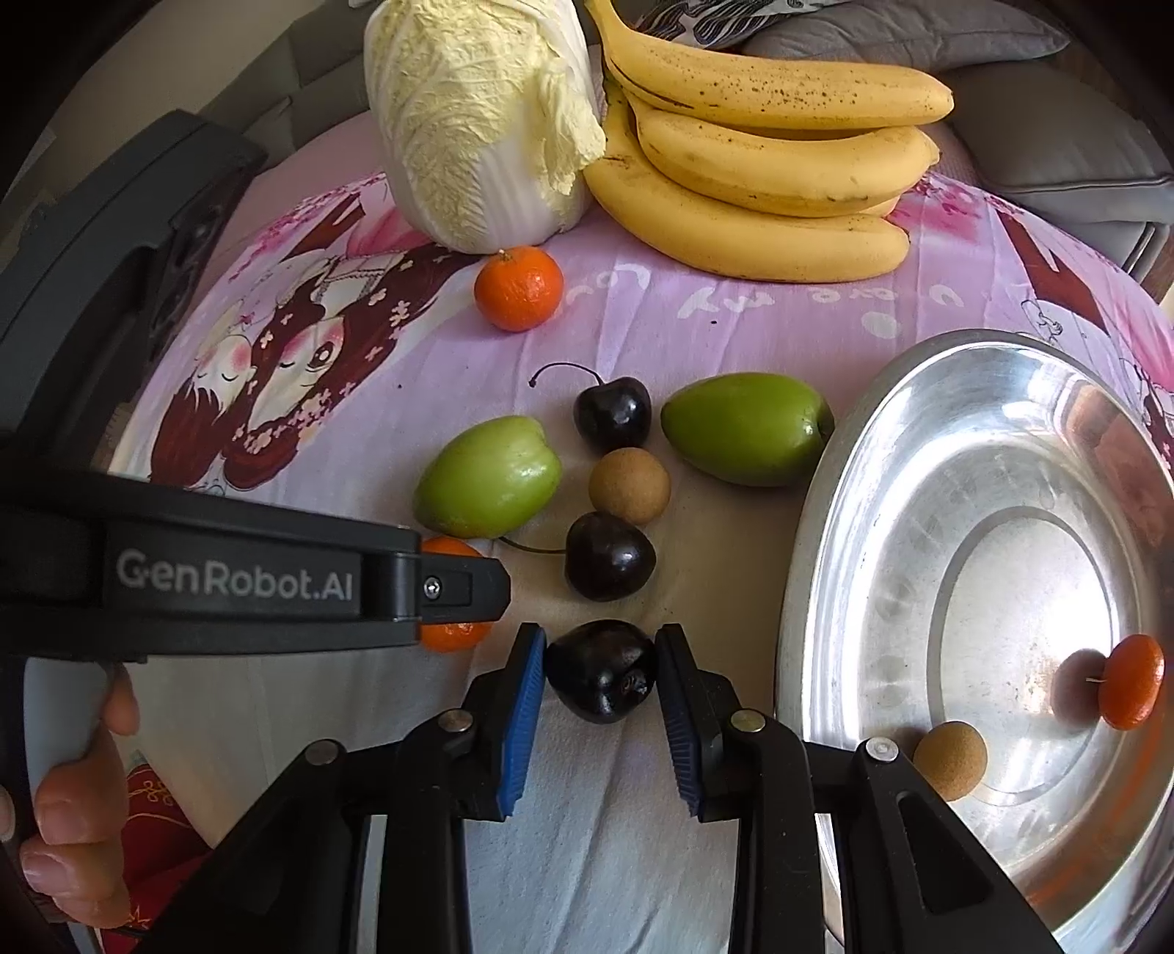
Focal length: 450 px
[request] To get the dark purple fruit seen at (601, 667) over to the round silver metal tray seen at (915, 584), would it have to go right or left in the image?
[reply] right
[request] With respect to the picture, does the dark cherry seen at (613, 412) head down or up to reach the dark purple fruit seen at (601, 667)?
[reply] down
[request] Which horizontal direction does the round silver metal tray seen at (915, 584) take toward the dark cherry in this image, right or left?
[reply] left
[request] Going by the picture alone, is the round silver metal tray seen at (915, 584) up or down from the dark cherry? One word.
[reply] down
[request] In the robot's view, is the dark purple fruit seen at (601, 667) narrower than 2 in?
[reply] yes
